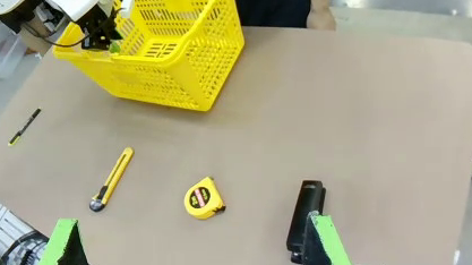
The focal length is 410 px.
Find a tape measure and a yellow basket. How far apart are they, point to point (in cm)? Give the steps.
Tape measure: pixel (203, 201), depth ~ 65.2 cm
Yellow basket: pixel (182, 42), depth ~ 64.9 cm
Offset in the image plane ~ 25.6 cm
Depth offset = 65.2 - 64.9 = 0.3 cm
Straight-line distance = sqrt(offset in the image plane**2 + depth offset**2) = sqrt(25.6**2 + 0.3**2) = 25.6 cm
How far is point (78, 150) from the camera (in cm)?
89.9
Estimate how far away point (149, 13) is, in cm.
95.2
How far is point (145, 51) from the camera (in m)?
1.004
